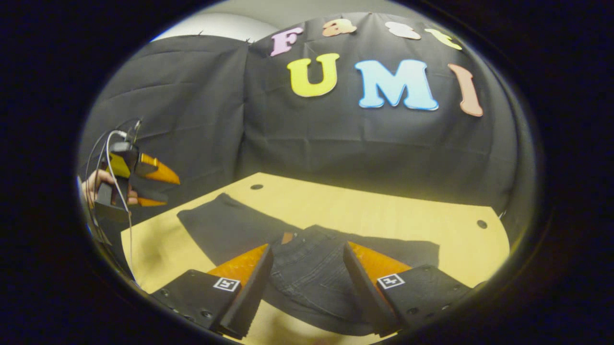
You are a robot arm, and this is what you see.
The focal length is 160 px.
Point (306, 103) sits 75 cm from the camera.
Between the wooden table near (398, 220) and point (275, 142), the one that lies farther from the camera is point (275, 142).
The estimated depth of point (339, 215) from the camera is 46 cm.
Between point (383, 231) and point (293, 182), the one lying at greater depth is point (293, 182).
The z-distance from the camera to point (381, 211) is 45 cm.
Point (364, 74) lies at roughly 54 cm from the camera.
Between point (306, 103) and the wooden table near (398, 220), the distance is 75 cm.
